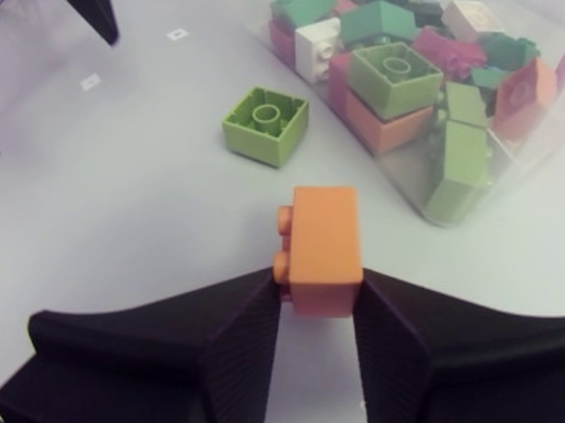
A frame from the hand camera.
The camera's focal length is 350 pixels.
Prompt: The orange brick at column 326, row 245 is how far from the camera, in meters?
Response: I'd say 0.091 metres.

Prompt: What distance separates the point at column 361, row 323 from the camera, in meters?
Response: 0.086 metres or so.

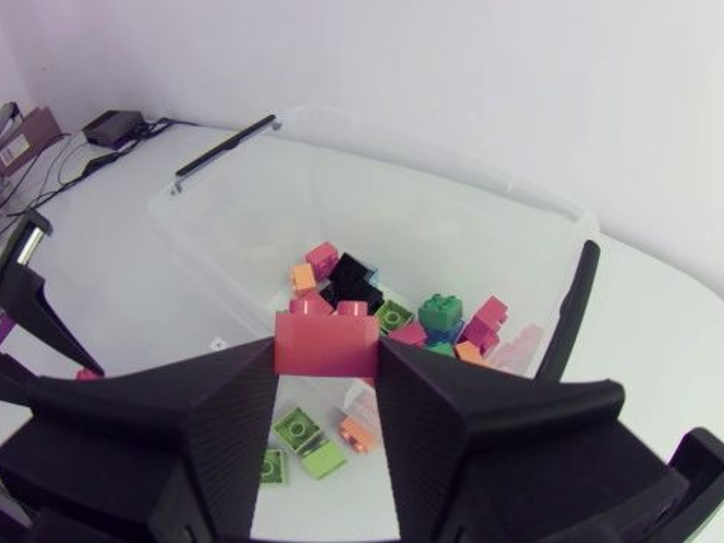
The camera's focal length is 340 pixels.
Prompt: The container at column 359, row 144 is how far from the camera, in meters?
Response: I'd say 0.289 metres.

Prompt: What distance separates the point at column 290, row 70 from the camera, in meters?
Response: 0.490 metres or so.

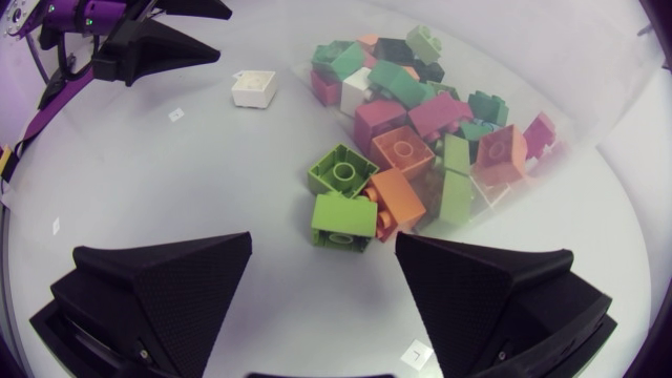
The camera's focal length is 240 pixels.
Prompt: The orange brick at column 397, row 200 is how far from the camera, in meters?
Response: I'd say 0.125 metres.

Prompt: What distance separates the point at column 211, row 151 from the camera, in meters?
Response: 0.178 metres or so.

